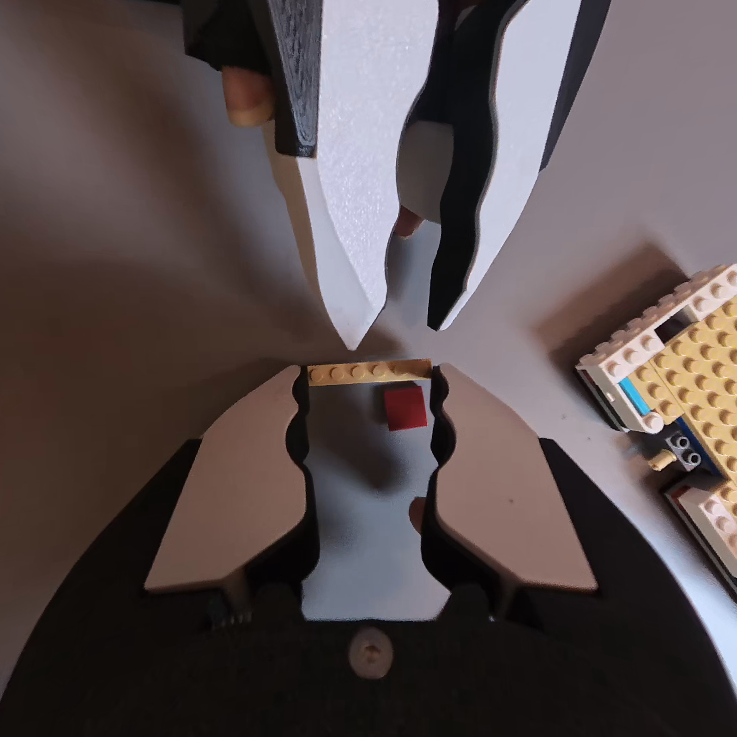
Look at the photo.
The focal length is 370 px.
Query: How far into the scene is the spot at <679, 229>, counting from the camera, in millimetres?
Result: Depth: 160 mm.
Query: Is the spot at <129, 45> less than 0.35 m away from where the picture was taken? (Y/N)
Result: Y
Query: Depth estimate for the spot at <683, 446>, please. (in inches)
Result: Estimated at 5.6 in.
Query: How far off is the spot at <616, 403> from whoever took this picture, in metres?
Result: It's roughly 0.143 m from the lens.
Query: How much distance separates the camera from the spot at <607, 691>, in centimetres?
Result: 4.3 cm or so.
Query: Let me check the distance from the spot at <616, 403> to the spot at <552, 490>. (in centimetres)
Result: About 8.8 cm, straight-line.
